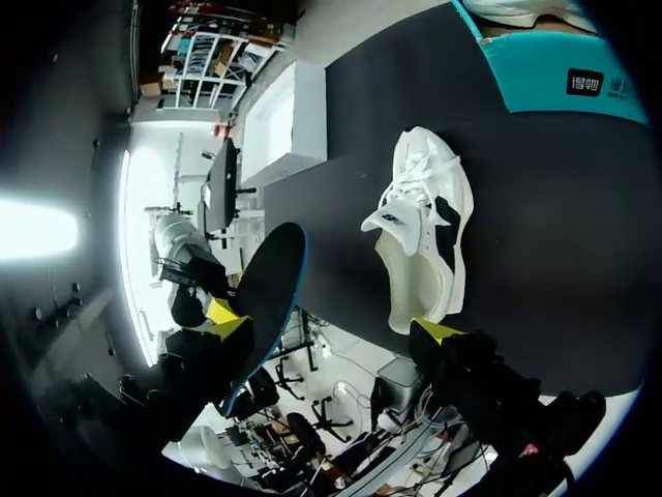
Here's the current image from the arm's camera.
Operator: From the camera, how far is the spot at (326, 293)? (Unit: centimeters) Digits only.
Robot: 54.5
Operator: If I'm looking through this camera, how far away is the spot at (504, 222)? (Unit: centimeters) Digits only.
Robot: 22.7
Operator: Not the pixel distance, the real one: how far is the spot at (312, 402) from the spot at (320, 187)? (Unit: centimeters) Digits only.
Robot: 273.4
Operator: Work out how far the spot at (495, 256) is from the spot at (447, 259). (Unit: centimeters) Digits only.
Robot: 8.9
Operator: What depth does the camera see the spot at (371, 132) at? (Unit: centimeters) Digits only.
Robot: 39.0
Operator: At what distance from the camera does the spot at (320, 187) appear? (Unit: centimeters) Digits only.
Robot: 53.1
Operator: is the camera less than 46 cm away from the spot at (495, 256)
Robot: yes
